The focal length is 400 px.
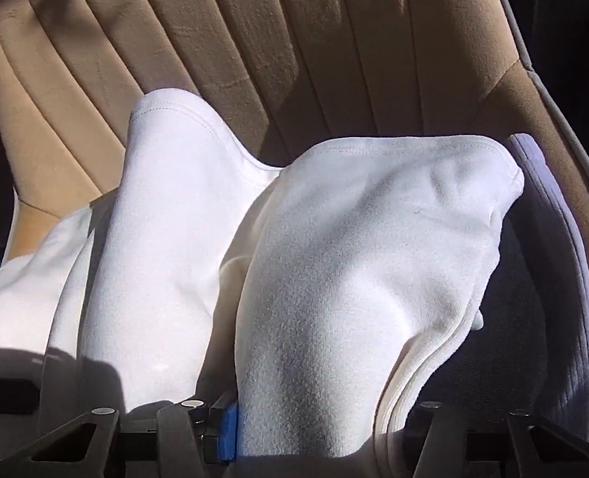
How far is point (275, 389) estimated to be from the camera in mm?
103

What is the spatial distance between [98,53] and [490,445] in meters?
0.374

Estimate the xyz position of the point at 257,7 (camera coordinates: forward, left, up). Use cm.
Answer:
(28.5, 3.0, 18.2)

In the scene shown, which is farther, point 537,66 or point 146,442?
point 537,66

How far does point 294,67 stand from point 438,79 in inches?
4.67

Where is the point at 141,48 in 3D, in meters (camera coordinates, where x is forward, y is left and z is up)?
(0.306, 0.129, 0.165)

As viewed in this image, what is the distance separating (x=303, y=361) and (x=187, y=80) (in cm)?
30.8

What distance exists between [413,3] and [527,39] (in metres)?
0.181

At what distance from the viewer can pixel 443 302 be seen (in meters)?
0.105

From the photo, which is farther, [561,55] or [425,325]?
[561,55]

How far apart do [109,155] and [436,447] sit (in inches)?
15.41

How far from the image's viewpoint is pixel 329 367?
3.84 inches

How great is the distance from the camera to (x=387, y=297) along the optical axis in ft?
0.350

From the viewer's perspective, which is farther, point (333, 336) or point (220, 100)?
point (220, 100)

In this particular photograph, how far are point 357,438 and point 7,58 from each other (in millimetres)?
404

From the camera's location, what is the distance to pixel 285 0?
27.8 cm

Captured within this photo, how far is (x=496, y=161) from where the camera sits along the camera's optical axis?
0.139 metres

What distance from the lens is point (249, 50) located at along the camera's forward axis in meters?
0.316

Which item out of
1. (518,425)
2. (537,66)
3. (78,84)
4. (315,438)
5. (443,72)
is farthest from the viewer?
(537,66)

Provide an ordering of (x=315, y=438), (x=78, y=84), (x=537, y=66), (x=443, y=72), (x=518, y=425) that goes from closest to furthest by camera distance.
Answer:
(x=518, y=425), (x=315, y=438), (x=443, y=72), (x=78, y=84), (x=537, y=66)

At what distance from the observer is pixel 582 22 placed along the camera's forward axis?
306 mm

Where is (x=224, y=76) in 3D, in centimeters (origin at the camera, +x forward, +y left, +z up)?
(33.6, 6.1, 14.3)

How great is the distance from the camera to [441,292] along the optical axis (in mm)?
107
